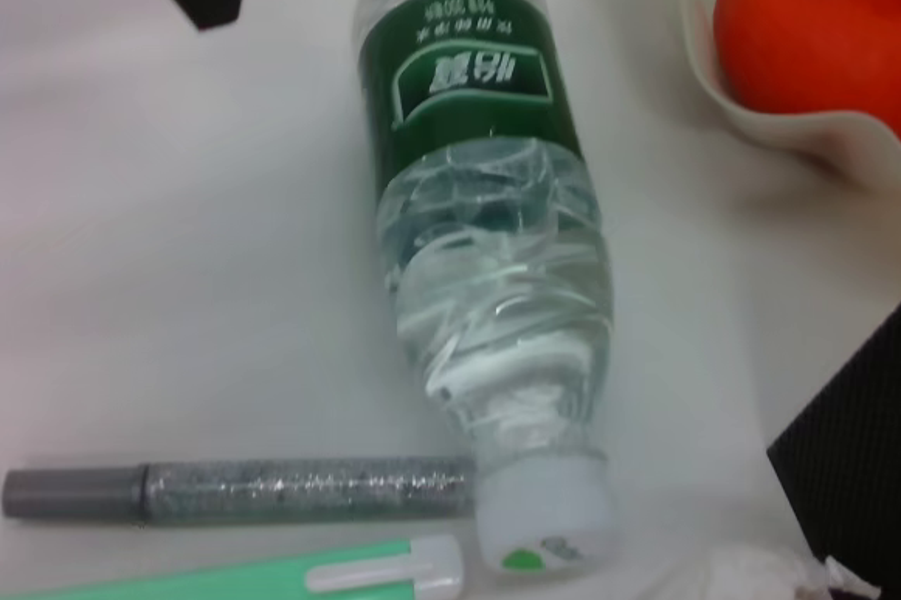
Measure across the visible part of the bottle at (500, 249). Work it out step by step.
True span ~ 5.4 cm
Opposite edges: (387, 272), (598, 230)
Span in the image = sqrt((598 - 387)**2 + (272 - 230)**2) = 215 px
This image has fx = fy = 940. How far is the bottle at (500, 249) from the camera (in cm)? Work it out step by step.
Distance = focal length * true span / span in the image = 940 * 5.4 / 215 = 23.6 cm
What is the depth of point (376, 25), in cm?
26.6
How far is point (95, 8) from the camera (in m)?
0.321
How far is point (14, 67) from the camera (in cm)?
30.4
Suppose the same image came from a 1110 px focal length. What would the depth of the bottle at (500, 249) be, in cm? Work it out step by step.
Distance = focal length * true span / span in the image = 1110 * 5.4 / 215 = 27.9 cm
